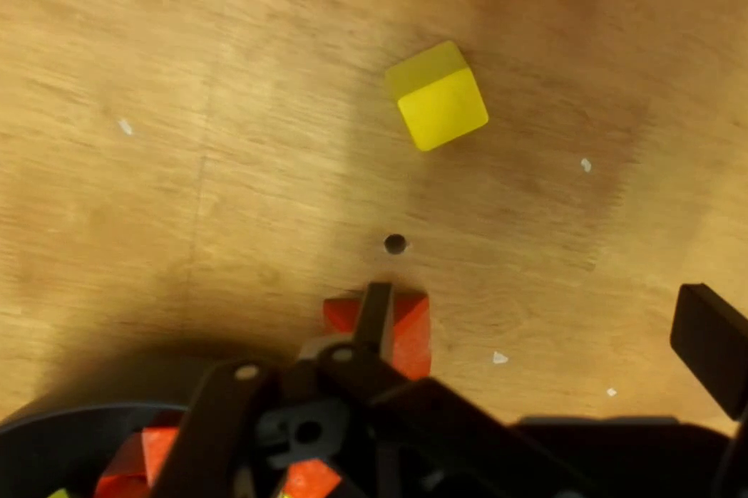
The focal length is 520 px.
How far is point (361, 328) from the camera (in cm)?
12.6
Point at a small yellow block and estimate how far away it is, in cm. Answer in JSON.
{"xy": [431, 84], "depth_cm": 17.7}
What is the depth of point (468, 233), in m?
0.222
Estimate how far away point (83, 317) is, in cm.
22.2
